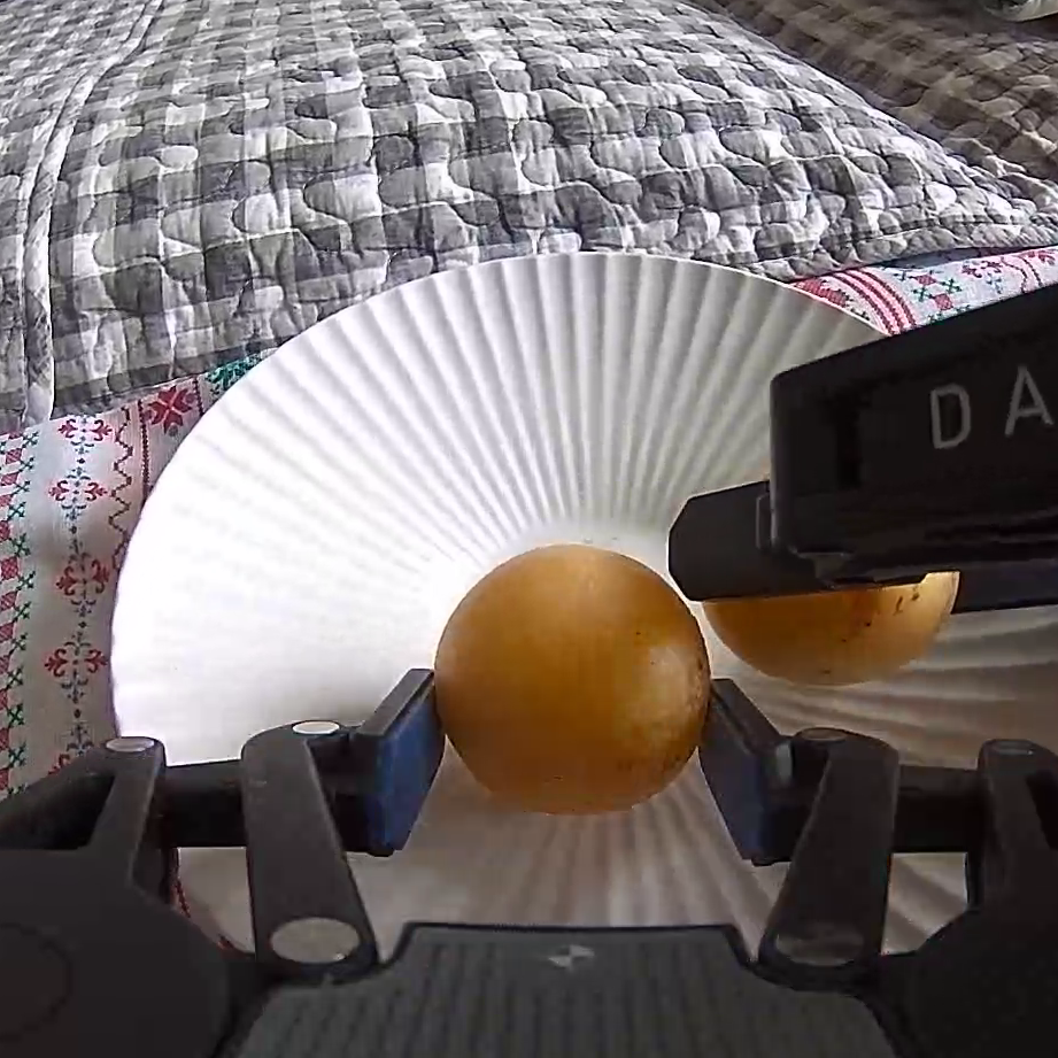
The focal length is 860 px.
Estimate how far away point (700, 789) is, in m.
0.173
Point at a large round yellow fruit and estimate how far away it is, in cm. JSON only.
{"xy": [572, 665], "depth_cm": 12.5}
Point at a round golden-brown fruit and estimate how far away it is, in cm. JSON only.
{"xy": [802, 655], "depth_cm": 14.7}
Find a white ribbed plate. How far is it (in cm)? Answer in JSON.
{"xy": [464, 422], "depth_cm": 22.9}
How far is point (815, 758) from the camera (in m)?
0.099
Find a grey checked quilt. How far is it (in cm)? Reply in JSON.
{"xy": [120, 178], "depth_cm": 25.8}
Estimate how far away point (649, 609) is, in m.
0.130
